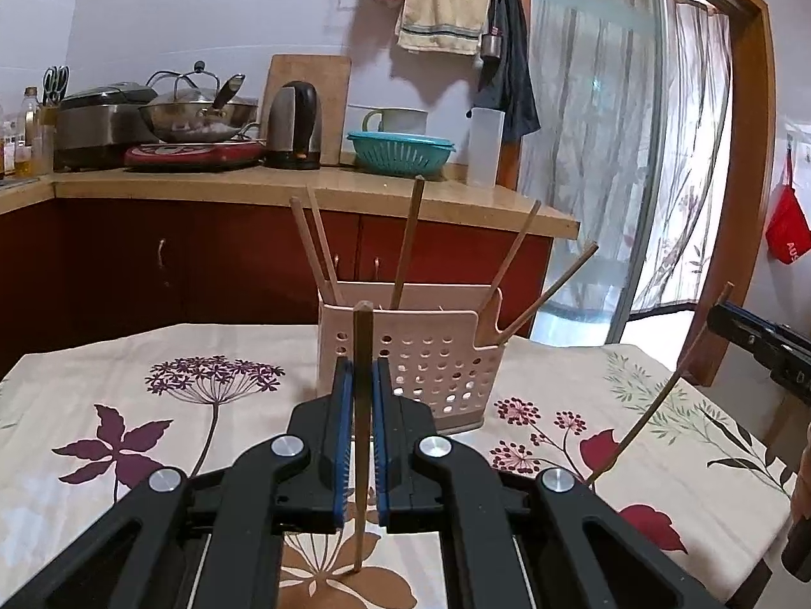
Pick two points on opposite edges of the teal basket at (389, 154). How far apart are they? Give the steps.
Real span ≈ 23.9 cm
Opposite edges: (354, 149), (447, 160)
Span in pixels = √((447 - 354)² + (160 - 149)²) = 94 px
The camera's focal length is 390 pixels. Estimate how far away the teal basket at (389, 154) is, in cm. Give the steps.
Distance from the camera = focal length × real span / span in pixels = 390 × 23.9 / 94 = 99.2 cm
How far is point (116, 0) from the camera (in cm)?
101.4
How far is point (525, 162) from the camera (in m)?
1.415
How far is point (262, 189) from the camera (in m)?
0.669
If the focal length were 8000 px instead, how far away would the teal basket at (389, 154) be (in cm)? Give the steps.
Distance from the camera = focal length × real span / span in pixels = 8000 × 23.9 / 94 = 2034.0 cm
